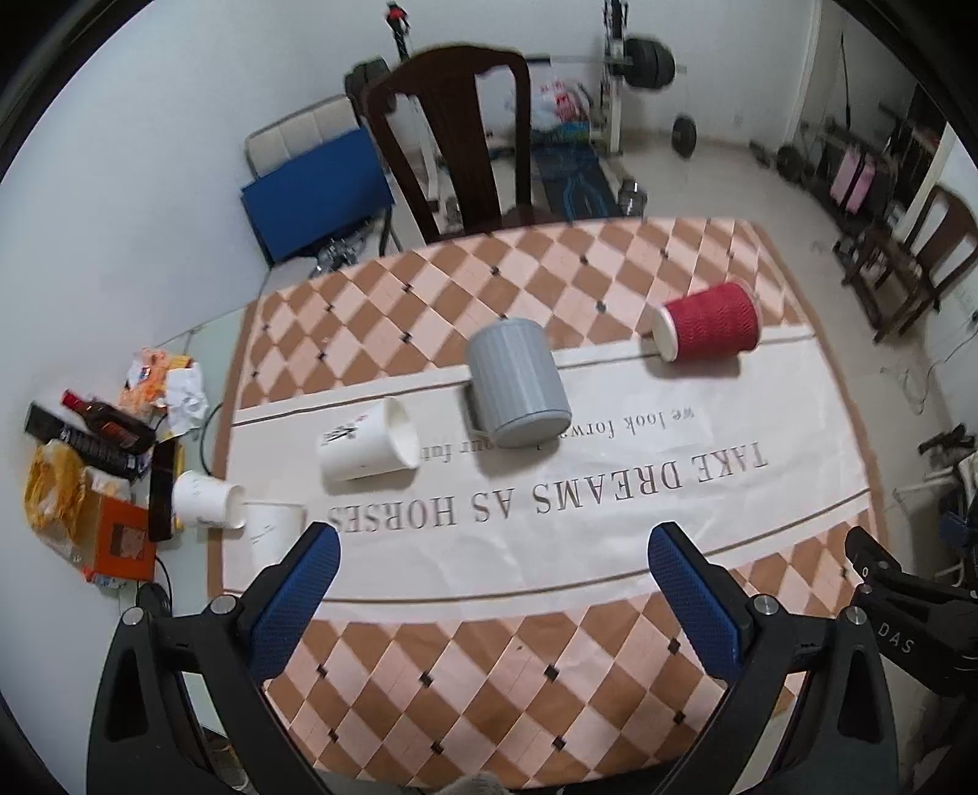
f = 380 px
Work out how far the grey mug is from the camera's viewpoint. Answer in a sentence.
The camera is 30.5 centimeters from the grey mug.

11 centimeters wide hole, the white paper cup at (378, 443) pass or not
(yes/no)
Yes

Distance, the red ribbed paper cup at (718, 321) to the white paper cup at (378, 443)? Tell me briefly.
Just about 34.9 centimeters.

